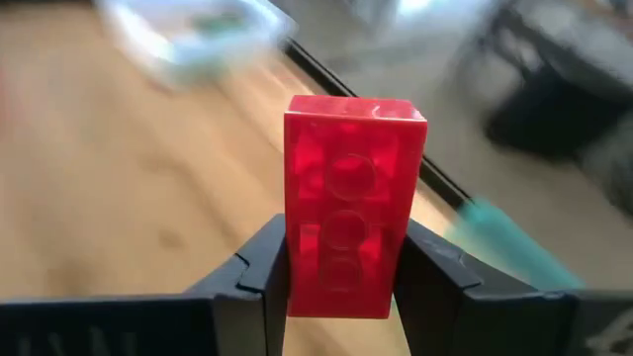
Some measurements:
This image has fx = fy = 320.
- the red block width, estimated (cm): 3.2
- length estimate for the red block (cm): 6.3
